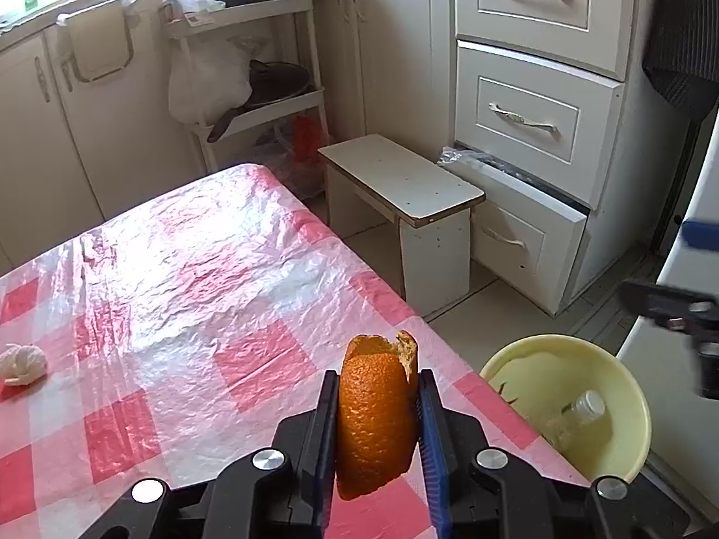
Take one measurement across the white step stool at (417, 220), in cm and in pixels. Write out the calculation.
Real size ~ 40.5 cm
Endpoints: (338, 143), (469, 270)
Size in the image = sqrt((469 - 338)**2 + (270 - 143)**2) = 182 px
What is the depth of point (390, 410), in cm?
10.1
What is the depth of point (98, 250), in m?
0.351
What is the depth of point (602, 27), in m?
0.397
